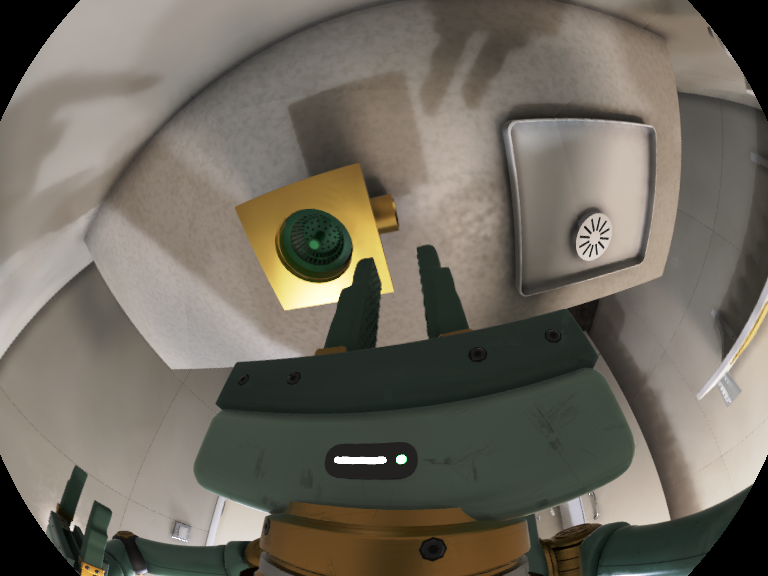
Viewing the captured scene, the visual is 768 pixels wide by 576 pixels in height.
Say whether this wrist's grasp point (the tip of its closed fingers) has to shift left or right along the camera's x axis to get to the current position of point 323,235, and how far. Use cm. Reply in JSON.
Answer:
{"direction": "left", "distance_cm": 5.7}

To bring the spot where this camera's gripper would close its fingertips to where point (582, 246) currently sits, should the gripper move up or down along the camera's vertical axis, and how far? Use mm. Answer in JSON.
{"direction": "up", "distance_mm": 33}

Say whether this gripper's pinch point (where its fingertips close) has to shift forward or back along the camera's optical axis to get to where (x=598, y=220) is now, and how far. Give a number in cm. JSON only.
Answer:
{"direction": "forward", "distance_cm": 5.2}

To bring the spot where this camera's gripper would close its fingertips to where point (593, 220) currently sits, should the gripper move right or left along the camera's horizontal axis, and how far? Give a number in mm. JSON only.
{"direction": "right", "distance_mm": 221}

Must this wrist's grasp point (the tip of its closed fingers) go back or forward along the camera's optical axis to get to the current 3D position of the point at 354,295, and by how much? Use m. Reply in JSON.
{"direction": "back", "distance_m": 0.035}

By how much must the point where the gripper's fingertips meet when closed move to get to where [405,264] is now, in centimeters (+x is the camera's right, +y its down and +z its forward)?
(1.4, -1.1, 11.3)

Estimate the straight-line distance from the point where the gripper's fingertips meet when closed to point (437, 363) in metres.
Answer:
0.10

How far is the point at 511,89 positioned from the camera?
0.16 m

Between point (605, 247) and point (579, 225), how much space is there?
57 millimetres

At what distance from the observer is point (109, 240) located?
0.827 ft

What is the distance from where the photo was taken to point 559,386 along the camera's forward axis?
42mm

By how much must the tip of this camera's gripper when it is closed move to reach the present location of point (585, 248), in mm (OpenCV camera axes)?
(222, -32, 70)

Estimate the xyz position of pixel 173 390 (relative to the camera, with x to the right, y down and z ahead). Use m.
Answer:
(-0.900, 0.438, 0.750)

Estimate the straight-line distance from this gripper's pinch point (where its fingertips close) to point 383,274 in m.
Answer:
0.04

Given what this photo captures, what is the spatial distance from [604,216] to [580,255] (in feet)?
0.18

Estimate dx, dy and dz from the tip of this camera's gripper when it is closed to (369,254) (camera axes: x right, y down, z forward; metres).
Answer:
(-0.019, -0.011, 0.028)

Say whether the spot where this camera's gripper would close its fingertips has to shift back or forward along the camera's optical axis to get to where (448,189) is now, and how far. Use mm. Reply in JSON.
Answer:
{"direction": "forward", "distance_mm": 66}

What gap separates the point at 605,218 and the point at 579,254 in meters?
0.06

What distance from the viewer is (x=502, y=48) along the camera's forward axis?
0.437 feet

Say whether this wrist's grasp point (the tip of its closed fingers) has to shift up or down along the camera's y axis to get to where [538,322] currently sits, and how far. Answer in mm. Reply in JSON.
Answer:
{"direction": "down", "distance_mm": 23}
